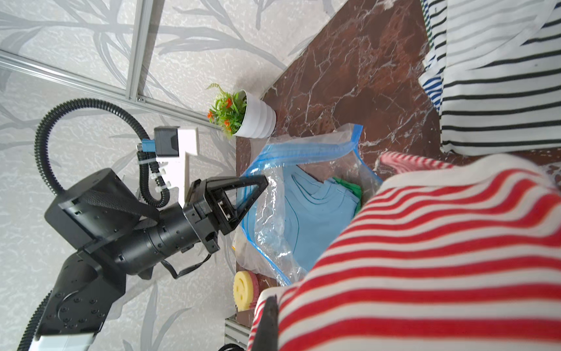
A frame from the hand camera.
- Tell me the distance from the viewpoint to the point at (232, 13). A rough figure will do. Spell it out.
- fifty-seven centimetres
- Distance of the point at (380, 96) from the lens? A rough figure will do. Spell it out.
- forty-two centimetres
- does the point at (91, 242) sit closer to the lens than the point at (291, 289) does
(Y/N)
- N
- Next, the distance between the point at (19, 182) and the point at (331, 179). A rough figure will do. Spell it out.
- eighty-one centimetres
